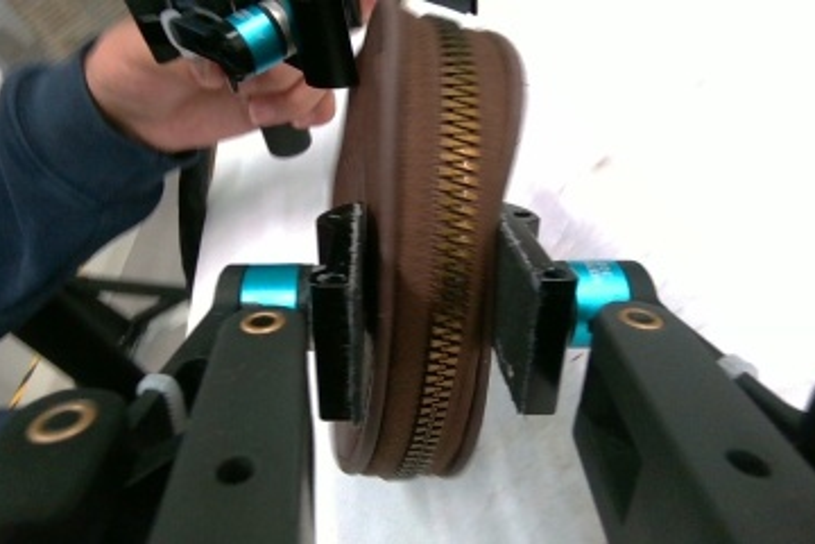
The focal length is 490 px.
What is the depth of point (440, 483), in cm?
13.7
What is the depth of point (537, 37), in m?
0.278
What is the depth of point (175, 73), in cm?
23.7
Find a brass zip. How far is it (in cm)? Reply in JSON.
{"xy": [460, 128], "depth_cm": 10.2}
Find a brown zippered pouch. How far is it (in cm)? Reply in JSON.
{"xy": [435, 98], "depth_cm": 9.7}
